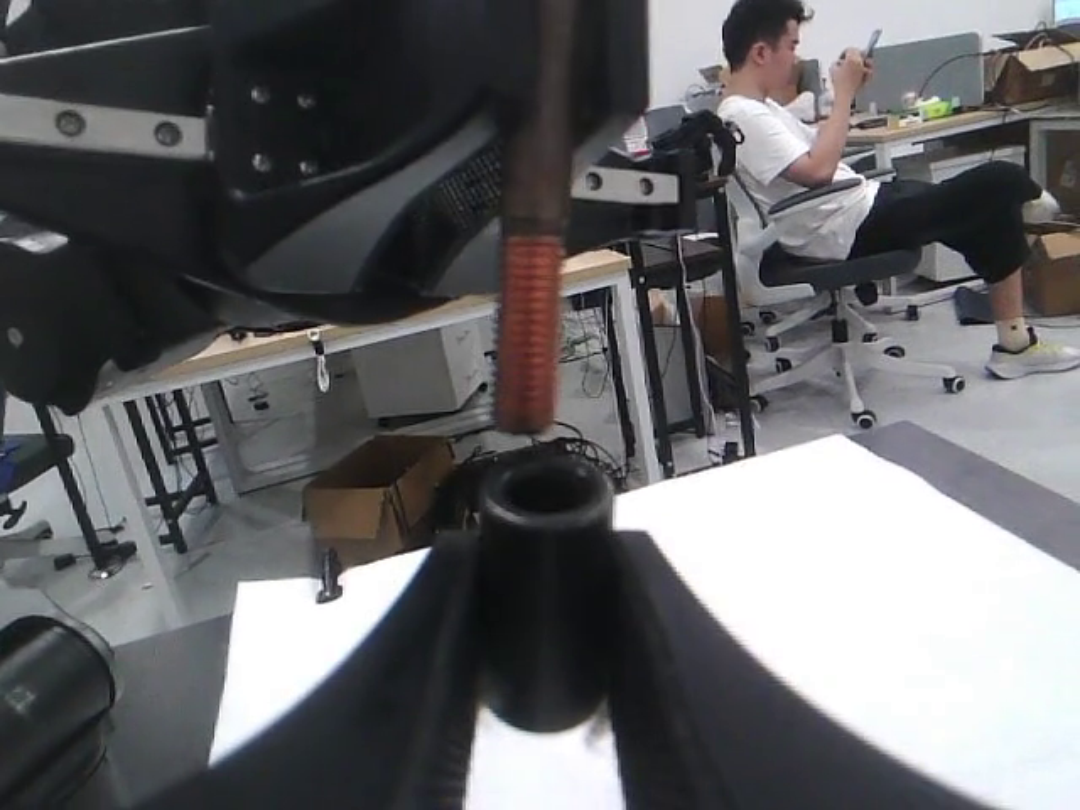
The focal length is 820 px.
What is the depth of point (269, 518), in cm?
264.3
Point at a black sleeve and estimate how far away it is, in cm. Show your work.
Position in the image: (544, 591)
Endpoints: (545, 448), (545, 733)
Size in pixels = 733 − 448 = 285 px
True size ≈ 3.7 cm
Depth = focal length × true size ÷ size in pixels = 820 × 3.7 ÷ 285 = 10.6 cm
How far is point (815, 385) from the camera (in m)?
2.832
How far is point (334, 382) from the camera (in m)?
3.611
